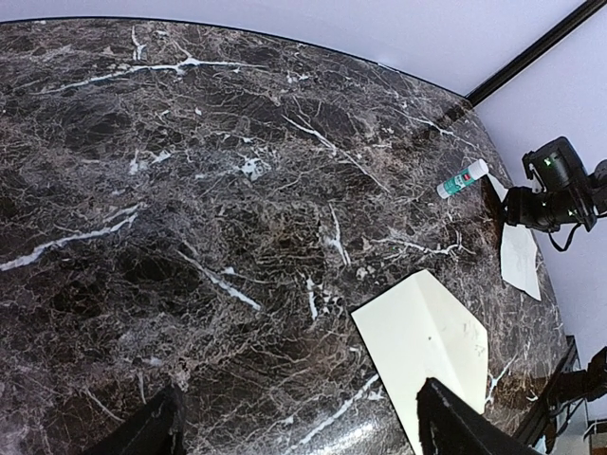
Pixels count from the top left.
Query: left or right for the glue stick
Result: right
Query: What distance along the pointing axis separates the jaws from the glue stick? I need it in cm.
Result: 35.4 centimetres
